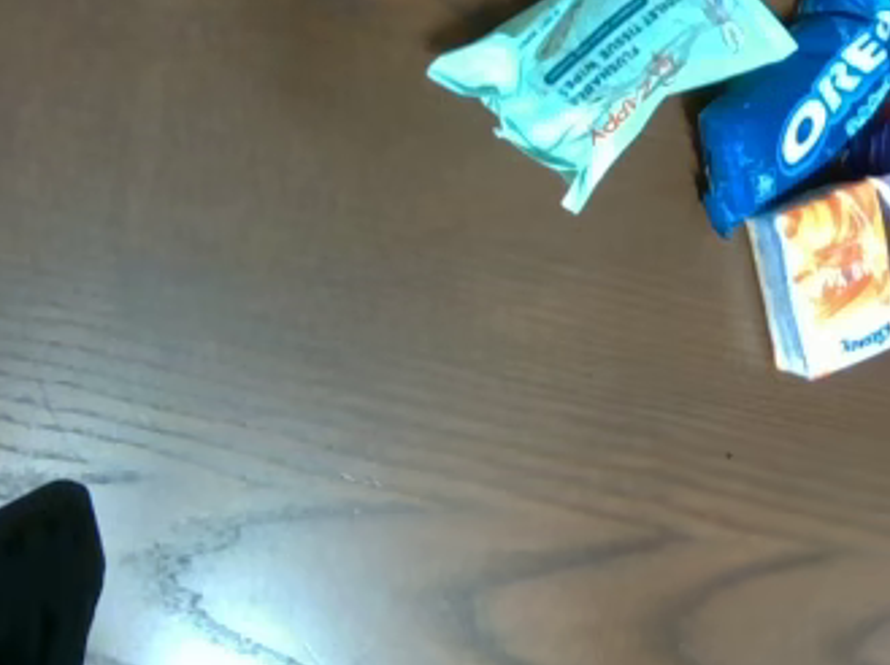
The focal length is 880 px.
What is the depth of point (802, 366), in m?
0.368
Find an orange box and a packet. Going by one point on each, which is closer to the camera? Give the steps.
Orange box: at (834, 312), depth ≈ 36.3 cm
Packet: at (653, 28), depth ≈ 31.9 cm
Depths: 31.9 < 36.3
Answer: packet
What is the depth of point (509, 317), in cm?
35.3
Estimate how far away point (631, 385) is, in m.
0.371
